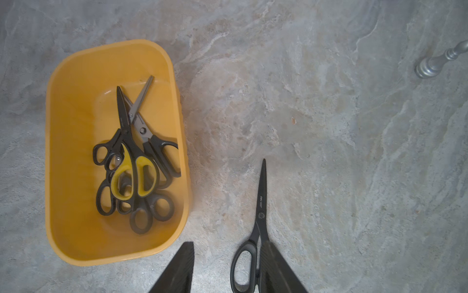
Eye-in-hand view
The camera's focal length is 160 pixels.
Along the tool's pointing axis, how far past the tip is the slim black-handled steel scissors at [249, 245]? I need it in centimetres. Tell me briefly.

8.8cm or so.

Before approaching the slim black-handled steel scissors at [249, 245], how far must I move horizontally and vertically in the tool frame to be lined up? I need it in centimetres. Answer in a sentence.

It's 3.0cm right and 11.7cm down.

